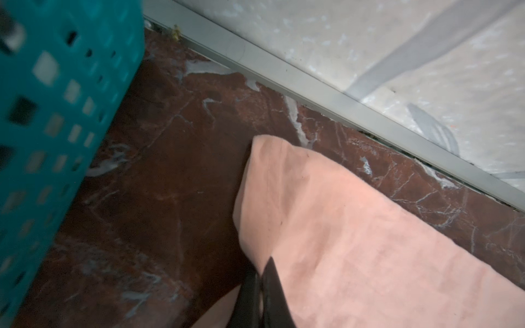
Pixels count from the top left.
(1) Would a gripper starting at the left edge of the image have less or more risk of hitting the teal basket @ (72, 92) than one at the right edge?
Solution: more
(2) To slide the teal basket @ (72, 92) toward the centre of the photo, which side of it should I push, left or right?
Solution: left
